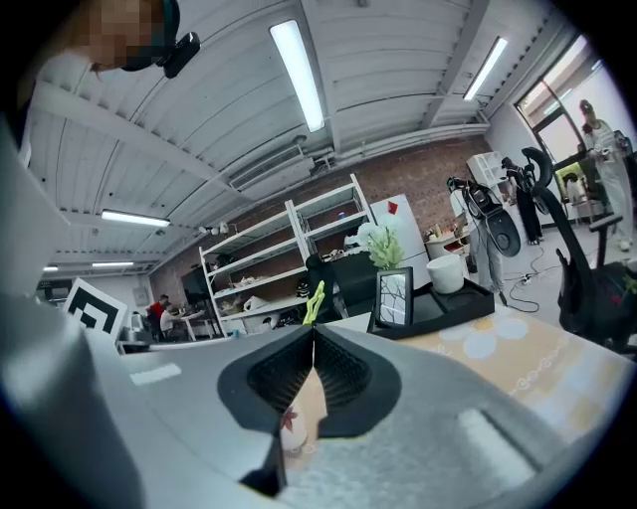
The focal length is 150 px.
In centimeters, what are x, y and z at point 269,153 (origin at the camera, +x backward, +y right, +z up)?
(-207.9, -71.6, 153.1)

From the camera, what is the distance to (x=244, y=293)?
9.093 ft

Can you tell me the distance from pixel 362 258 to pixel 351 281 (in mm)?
301

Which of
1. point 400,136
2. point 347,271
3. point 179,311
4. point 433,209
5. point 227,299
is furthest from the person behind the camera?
point 179,311

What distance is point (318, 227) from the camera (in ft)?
8.578

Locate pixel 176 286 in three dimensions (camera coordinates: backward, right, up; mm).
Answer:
(-3427, -4049, -1070)

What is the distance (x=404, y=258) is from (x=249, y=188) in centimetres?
259.1

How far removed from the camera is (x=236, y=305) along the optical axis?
7.617 ft

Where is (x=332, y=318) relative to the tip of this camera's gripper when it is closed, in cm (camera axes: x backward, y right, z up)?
(-118.5, 17.3, -56.9)

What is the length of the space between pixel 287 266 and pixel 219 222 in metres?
1.988

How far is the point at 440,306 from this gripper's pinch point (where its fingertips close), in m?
0.402

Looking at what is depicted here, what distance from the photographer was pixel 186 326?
8.461 ft

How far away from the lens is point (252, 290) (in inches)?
110.37

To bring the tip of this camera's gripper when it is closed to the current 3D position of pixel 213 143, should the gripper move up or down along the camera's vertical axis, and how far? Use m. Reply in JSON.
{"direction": "up", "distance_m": 1.461}

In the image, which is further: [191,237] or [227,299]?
[191,237]

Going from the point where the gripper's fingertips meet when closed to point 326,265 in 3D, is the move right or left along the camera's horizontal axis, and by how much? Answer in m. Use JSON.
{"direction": "right", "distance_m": 0.128}

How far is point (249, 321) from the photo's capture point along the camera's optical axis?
108.71 inches

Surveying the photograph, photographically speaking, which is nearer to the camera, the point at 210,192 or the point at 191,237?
the point at 210,192

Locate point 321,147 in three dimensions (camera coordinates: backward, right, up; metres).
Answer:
(-2.309, 0.127, 1.788)

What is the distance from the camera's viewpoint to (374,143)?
2.020 m

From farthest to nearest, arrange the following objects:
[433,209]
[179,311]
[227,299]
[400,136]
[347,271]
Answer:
[179,311] > [227,299] > [433,209] > [400,136] > [347,271]

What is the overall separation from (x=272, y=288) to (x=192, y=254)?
2498 mm

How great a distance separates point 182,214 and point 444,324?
12.950 feet

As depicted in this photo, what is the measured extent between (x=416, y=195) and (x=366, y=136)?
1387 mm

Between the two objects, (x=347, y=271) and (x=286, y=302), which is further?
(x=286, y=302)

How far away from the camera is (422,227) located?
2.246m

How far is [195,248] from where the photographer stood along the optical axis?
325.0 cm
